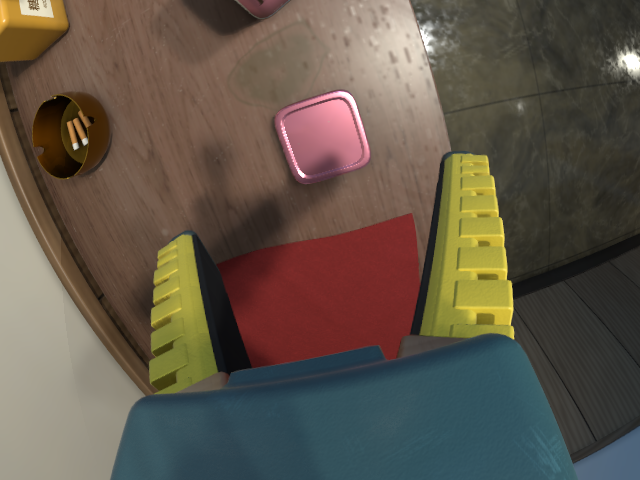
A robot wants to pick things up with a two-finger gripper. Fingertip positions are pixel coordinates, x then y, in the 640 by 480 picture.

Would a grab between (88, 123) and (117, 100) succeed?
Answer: Yes

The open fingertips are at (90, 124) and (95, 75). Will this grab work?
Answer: Yes

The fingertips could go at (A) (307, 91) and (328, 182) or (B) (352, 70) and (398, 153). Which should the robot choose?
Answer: A

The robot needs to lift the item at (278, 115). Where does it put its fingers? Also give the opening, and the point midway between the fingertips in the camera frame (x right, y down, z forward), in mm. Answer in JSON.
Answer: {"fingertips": [[278, 150], [369, 122]], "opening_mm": 90, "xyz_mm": [3, -98, 300]}

